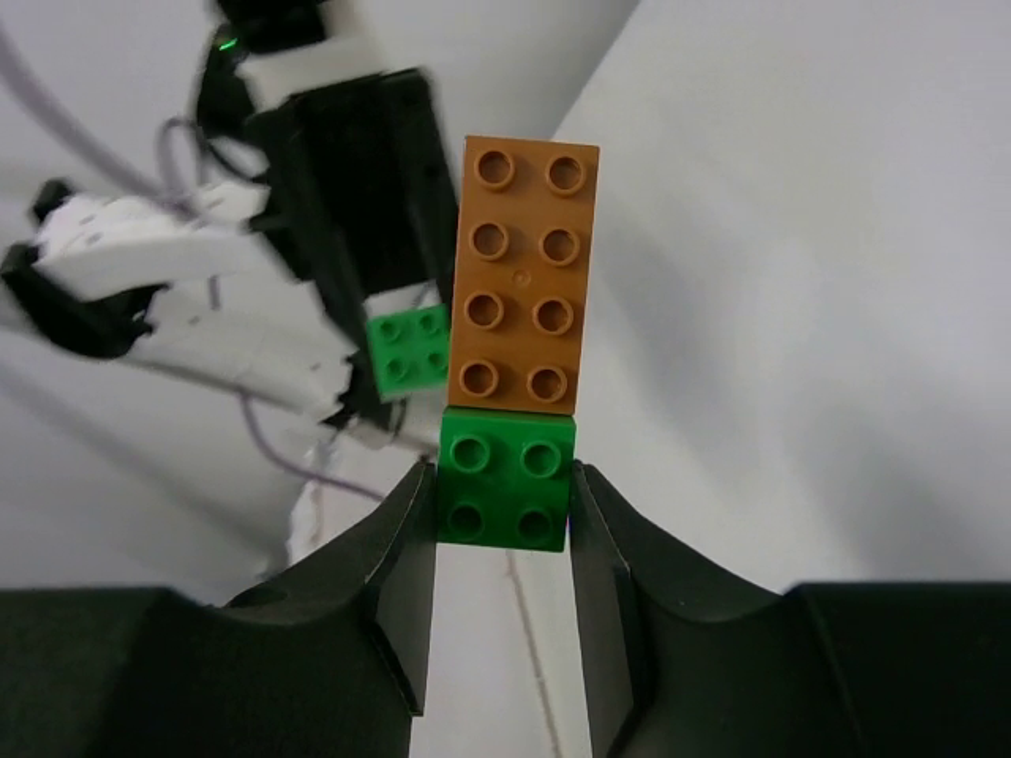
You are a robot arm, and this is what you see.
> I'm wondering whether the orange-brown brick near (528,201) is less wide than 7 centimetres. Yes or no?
Yes.
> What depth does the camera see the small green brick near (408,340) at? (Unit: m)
0.240 metres.
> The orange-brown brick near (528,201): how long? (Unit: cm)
6.0 centimetres.
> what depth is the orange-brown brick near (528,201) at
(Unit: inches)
5.5 inches.
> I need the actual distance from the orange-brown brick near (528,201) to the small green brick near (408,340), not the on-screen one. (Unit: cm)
11.2 centimetres.
